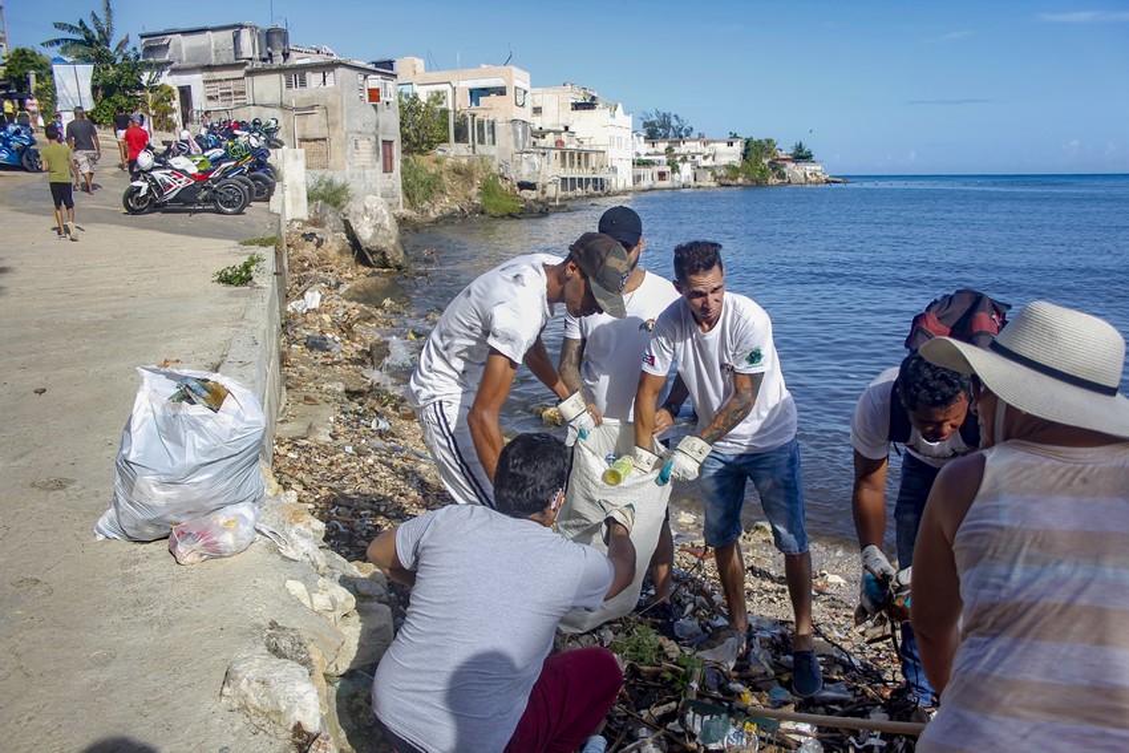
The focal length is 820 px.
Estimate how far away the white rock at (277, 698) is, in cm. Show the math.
Edges: (225, 671), (323, 725)
Actual span ≈ 32.7 cm
Span in the image = √((323 - 225)² + (725 - 671)²) = 112 px
Depth = focal length · actual span / span in the image = 820 · 32.7 / 112 = 239.4 cm
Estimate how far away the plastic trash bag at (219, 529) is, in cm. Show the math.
Edges: (169, 549), (259, 515)
Actual span ≈ 38.0 cm
Span in the image = √((259 - 169)² + (549 - 515)²) = 96 px
Depth = focal length · actual span / span in the image = 820 · 38.0 / 96 = 324.6 cm
